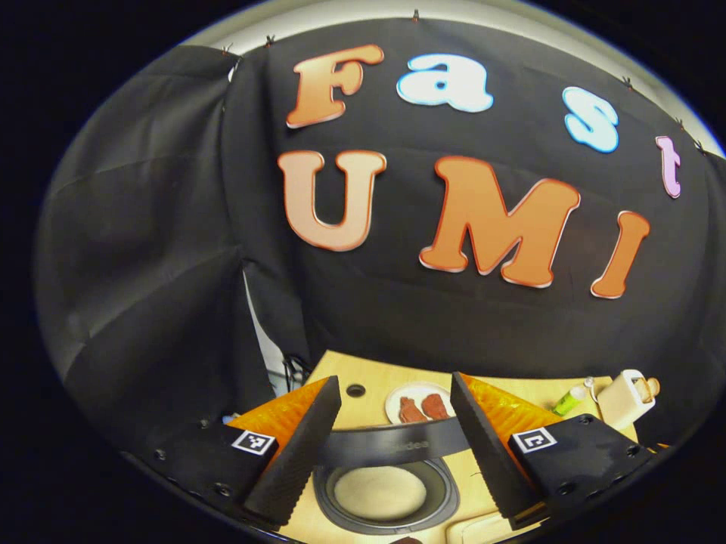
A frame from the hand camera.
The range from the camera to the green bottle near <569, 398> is 14.6 inches.
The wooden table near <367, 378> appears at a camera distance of 26.5 inches.
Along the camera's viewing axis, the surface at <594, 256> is 15.6 inches out.
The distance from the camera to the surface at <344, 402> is 22.9 inches.
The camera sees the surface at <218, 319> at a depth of 31.2 inches.
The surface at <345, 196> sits 26.1 inches from the camera.
